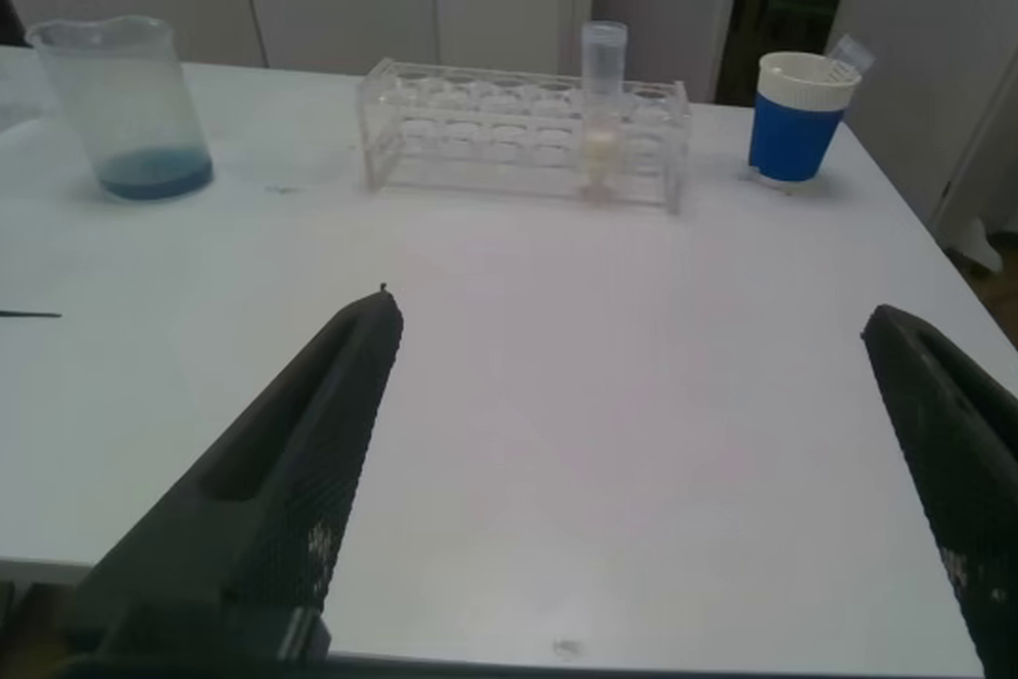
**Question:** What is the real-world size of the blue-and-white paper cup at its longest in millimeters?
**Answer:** ~101 mm

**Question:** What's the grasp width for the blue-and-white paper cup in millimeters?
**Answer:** ~65 mm

